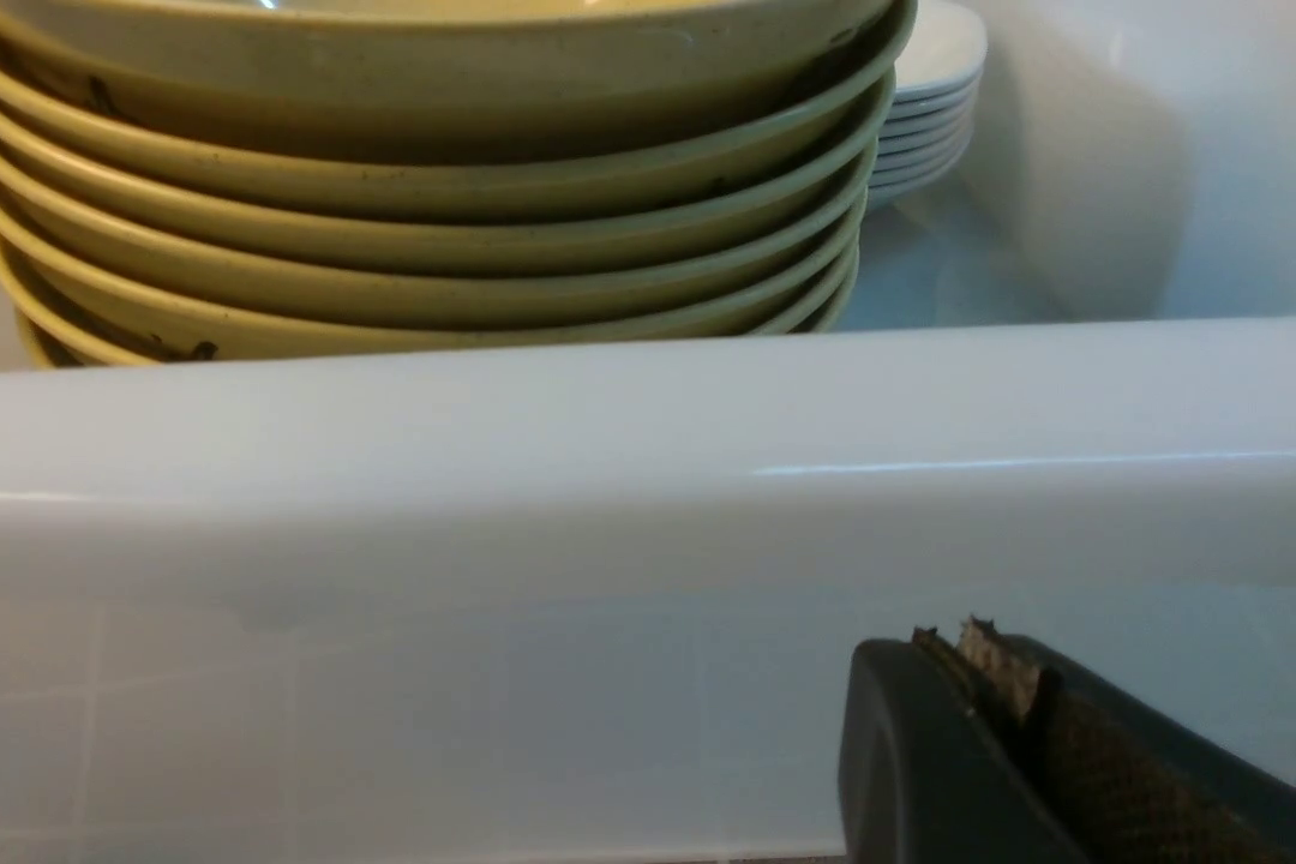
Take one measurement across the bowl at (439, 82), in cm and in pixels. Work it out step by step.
Physical span ≈ 12.5 cm
Opposite edges: (45, 82), (790, 82)
Span in pixels = 790 − 45 = 745 px
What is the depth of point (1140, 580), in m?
0.13
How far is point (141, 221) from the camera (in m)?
0.19
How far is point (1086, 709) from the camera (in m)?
0.10
